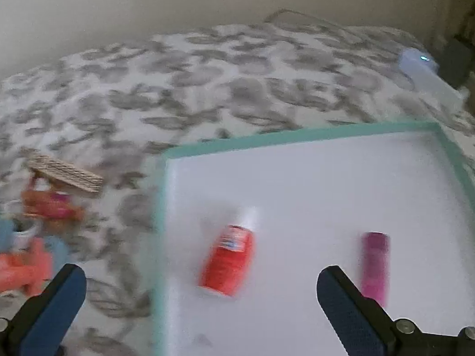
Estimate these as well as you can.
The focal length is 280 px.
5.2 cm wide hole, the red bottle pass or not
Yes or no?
yes
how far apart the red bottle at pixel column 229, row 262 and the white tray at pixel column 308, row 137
The distance is about 13 cm.
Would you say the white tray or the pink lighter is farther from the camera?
The white tray is the farther one.
